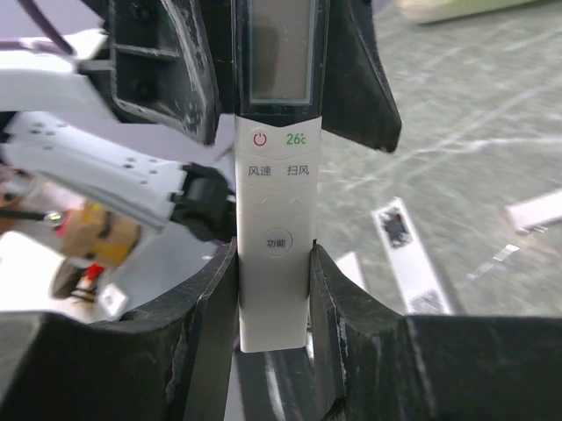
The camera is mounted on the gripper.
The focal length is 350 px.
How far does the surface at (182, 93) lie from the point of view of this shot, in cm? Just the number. 11.7
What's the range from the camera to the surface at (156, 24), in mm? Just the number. 143
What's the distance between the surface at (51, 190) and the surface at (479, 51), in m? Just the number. 1.332
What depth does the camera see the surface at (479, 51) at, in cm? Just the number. 42.0
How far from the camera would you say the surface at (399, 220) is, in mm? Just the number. 358
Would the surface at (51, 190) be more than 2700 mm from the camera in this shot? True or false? false
